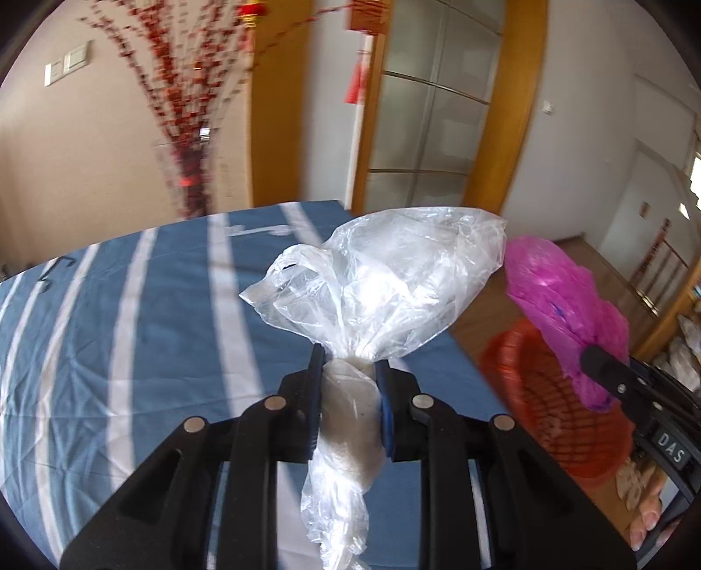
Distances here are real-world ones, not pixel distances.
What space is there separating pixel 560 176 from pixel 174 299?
2.38m

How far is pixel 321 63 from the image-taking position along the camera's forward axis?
0.58 meters

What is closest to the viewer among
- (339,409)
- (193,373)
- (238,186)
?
(339,409)

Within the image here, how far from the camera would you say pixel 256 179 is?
2.454 feet

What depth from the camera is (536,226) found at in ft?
5.78

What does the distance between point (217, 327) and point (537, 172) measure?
1.92m

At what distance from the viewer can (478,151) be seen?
134.3cm

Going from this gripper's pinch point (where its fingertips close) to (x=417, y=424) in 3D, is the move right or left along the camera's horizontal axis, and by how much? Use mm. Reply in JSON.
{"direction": "right", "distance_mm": 21}

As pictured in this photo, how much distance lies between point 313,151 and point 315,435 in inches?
33.90

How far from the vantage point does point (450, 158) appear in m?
1.36

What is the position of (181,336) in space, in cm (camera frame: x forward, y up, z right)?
(23.2, -5.1, -16.9)

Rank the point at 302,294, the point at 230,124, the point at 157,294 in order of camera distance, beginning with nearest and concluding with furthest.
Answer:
the point at 302,294 < the point at 157,294 < the point at 230,124

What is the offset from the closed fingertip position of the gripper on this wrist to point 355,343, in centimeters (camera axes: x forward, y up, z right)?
(-2.7, 1.2, 0.3)

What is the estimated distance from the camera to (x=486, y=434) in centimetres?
6.2

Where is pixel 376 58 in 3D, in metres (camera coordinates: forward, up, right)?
(0.607, 0.706, 0.085)

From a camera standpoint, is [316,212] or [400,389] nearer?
[400,389]

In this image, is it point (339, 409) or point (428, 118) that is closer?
point (339, 409)

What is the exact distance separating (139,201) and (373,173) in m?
1.04

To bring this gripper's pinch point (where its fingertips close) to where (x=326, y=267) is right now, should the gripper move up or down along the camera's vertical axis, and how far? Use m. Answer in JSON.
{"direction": "up", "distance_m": 0.043}

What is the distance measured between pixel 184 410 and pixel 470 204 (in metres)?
1.75

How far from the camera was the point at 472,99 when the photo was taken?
112.2cm

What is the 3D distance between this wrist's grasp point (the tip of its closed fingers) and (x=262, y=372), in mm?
124

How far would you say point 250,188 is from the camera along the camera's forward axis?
764 millimetres

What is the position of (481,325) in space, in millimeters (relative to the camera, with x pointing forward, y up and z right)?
(1320, -210, 718)

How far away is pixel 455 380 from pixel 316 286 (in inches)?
7.59

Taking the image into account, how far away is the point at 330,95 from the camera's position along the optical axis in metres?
0.67

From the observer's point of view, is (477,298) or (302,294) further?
(477,298)
